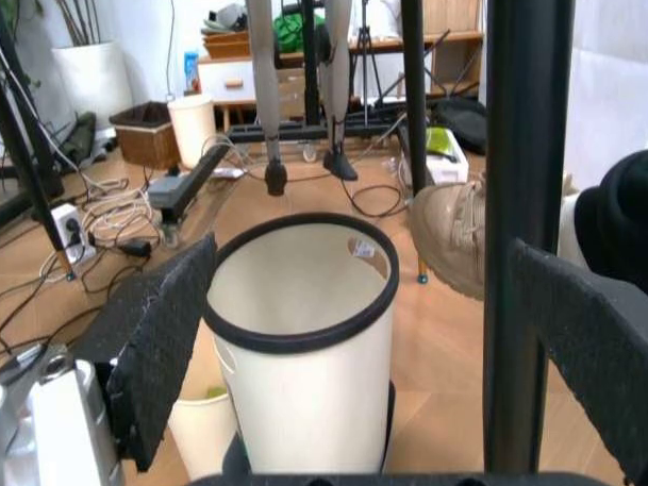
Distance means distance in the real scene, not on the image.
What's the spatial distance between the spot at pixel (46, 325) and the spot at pixel (89, 210)? Roughly 28.1 in
Give me the depth of the spot at pixel (396, 173). Roughly 68.1 in
Quick one: depth of the spot at pixel (472, 106)? Roughly 76.5 in
Which is nearer in depth, the spot at pixel (445, 275) or the spot at pixel (46, 325)? The spot at pixel (445, 275)
Of the two, the spot at pixel (89, 210) and the spot at pixel (615, 312), which is closest to the camera? The spot at pixel (615, 312)
Tell me the distance from the viewpoint to the spot at pixel (304, 257). Roughly 20.2 in
How far apart are the spot at pixel (615, 312) and the spot at pixel (445, 275) in real space, point to point? Roughly 16.8 in
